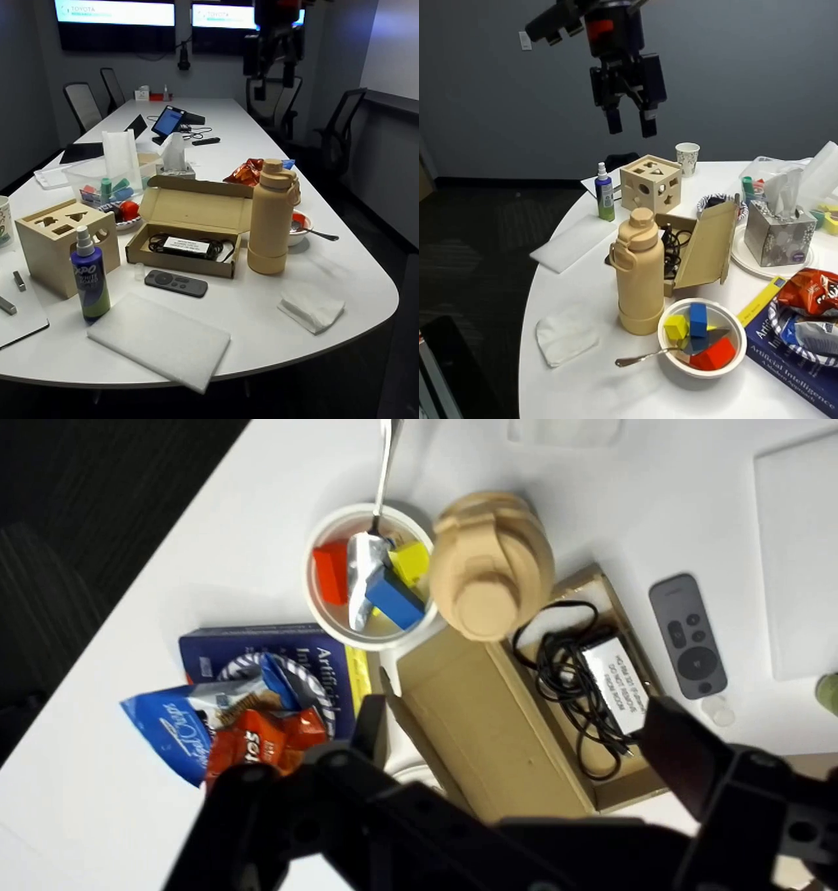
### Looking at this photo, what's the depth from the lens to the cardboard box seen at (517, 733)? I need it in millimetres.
approx. 525mm

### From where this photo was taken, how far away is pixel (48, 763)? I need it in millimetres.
approx. 777mm

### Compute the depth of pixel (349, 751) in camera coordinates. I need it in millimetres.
approx. 118mm

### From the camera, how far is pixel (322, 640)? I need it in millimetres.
approx. 554mm

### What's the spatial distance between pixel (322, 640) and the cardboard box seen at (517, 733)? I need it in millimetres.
approx. 244mm

